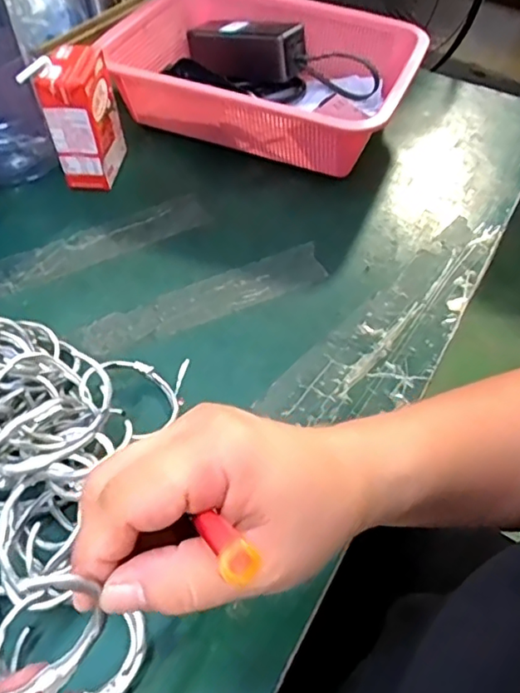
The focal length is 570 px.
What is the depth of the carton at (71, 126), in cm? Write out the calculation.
Edge pixels: (43, 55), (109, 190)
True size ~ 13.6 cm
Apparent size = sqrt((109 - 43)**2 + (190 - 55)**2) = 150 px
Depth = focal length * true size / apparent size = 570 * 13.6 / 150 = 51.7 cm
